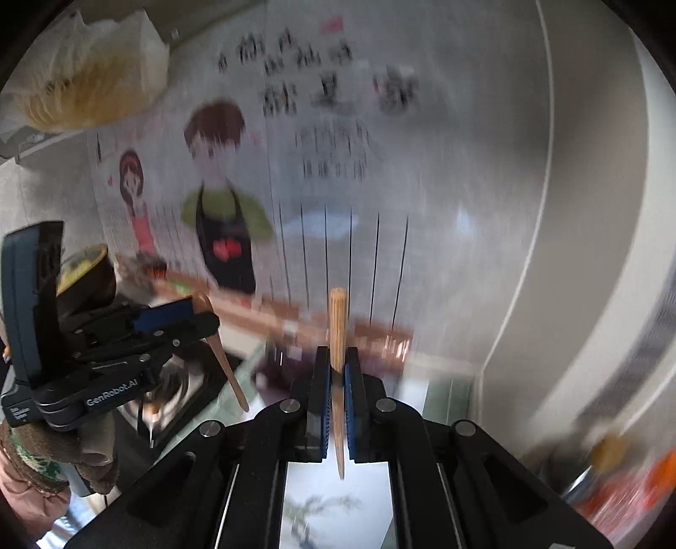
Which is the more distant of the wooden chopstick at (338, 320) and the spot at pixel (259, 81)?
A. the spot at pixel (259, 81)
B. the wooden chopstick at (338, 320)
A
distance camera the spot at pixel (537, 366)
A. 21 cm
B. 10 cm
A
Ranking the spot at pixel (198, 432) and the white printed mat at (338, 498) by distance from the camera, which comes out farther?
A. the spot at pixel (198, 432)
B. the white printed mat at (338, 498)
B
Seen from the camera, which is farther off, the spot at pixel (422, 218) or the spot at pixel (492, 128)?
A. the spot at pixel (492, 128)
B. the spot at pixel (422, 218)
B
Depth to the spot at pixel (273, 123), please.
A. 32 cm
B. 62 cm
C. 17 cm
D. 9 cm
A
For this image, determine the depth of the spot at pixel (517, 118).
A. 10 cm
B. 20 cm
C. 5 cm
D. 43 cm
B
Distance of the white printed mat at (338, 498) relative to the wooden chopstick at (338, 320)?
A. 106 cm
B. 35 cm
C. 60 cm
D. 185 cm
B
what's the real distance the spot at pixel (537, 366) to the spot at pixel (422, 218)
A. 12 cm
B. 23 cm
B
